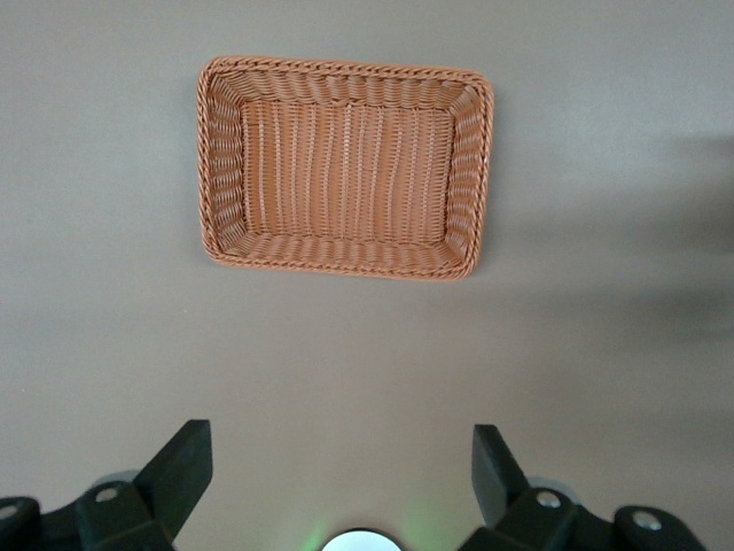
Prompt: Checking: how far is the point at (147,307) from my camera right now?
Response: Approximately 64.5 centimetres

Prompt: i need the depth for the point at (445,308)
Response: Approximately 62.9 centimetres

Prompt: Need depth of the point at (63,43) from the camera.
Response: Approximately 57.0 centimetres

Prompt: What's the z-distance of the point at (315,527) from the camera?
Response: Approximately 71.7 centimetres

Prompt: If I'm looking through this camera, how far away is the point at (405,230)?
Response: Approximately 60.3 centimetres

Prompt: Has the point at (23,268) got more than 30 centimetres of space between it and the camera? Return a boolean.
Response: True

